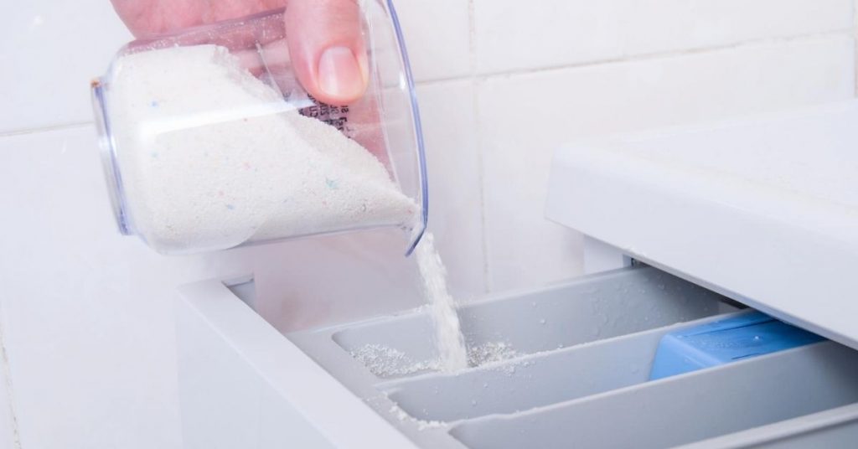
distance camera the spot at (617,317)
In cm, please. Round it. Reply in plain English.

The range from the camera to the spot at (617,317) is 50cm.

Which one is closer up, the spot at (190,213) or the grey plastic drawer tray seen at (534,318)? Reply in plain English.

Out of the spot at (190,213) and the grey plastic drawer tray seen at (534,318), closest to the camera is the spot at (190,213).

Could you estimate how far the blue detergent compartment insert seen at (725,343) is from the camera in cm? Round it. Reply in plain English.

Measured from the camera, the blue detergent compartment insert seen at (725,343) is 44cm away.

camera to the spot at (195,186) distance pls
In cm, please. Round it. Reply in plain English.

The spot at (195,186) appears at a camera distance of 41cm.

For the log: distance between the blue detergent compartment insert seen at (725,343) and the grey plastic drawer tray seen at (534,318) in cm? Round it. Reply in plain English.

The blue detergent compartment insert seen at (725,343) and the grey plastic drawer tray seen at (534,318) are 7cm apart.

